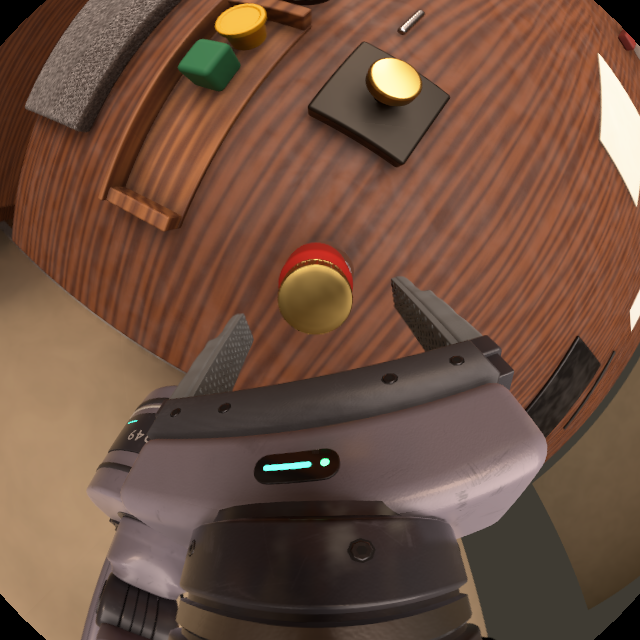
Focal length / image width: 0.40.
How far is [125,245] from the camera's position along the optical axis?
29.5 centimetres

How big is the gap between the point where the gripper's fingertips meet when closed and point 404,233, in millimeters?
190

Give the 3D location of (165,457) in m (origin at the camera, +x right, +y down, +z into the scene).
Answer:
(-0.043, 0.038, 0.054)

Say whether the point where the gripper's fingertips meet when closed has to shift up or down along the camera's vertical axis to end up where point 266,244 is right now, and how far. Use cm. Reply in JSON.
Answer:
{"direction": "up", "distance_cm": 8.8}

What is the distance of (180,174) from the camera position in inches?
9.94

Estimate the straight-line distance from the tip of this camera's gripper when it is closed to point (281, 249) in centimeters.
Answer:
15.6

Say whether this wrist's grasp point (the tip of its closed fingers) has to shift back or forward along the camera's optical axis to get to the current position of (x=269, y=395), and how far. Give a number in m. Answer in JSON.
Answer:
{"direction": "back", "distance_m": 0.112}

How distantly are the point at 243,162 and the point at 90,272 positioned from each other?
328mm

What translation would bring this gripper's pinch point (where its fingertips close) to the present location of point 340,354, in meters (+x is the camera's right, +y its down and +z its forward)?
(0.031, 0.059, 0.189)

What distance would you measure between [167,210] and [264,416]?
312mm

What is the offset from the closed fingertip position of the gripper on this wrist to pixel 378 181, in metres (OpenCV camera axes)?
(0.072, -0.162, 0.088)

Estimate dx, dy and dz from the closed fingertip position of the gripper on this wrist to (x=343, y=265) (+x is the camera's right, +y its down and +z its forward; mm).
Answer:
(18, -34, 3)

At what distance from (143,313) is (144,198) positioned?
0.183 meters

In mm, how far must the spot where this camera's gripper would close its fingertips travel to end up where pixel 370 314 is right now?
177

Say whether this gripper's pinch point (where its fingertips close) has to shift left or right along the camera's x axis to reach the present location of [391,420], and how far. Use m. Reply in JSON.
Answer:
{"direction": "right", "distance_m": 0.017}

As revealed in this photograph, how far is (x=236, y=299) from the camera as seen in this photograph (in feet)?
1.103

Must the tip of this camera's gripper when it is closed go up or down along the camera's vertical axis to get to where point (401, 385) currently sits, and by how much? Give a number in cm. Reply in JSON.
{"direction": "down", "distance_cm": 2.5}

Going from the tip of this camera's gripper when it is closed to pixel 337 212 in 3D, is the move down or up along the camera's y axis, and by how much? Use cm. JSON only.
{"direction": "up", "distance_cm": 12.4}

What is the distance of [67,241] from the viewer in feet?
0.920

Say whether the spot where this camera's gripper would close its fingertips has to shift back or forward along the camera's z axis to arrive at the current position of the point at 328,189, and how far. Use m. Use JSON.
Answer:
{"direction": "forward", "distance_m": 0.093}
